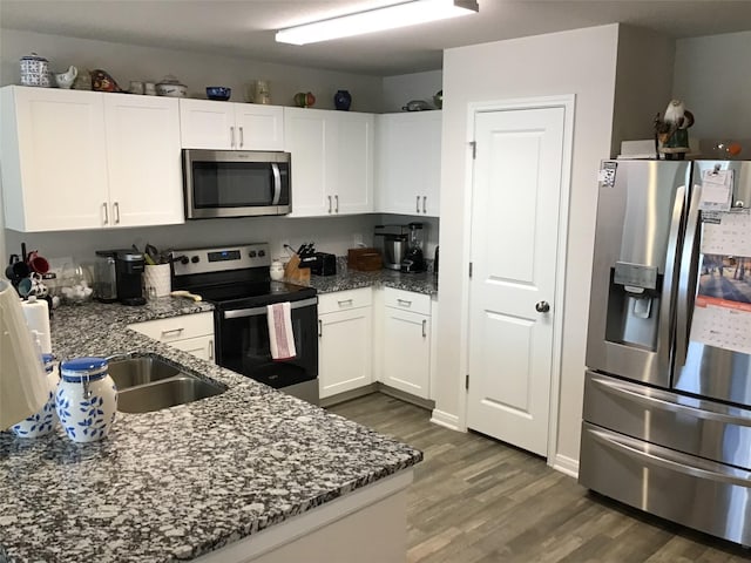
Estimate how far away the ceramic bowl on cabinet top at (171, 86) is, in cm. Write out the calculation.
Edges: (155, 85), (187, 87)
Physical size ≈ 18.9 cm
Apparent size = √((187 - 155)² + (87 - 85)²) = 32 px
Focal length ≈ 650 px
Distance = focal length · physical size / apparent size = 650 · 18.9 / 32 = 383.9 cm
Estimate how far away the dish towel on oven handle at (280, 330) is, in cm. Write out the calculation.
Edges: (277, 303), (284, 359)
Physical size ≈ 34.9 cm
Apparent size = √((284 - 277)² + (359 - 303)²) = 56 px
Distance = focal length · physical size / apparent size = 650 · 34.9 / 56 = 405.1 cm
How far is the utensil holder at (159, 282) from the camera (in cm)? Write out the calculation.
Edges: (157, 264), (157, 297)
Physical size ≈ 20.0 cm
Apparent size = 297 - 264 = 33 px
Distance = focal length · physical size / apparent size = 650 · 20.0 / 33 = 393.9 cm
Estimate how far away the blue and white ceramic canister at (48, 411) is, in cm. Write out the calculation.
Edges: (54, 356), (19, 437)
Physical size ≈ 25.2 cm
Apparent size = √((54 - 19)² + (437 - 356)²) = 88 px
Distance = focal length · physical size / apparent size = 650 · 25.2 / 88 = 186.1 cm
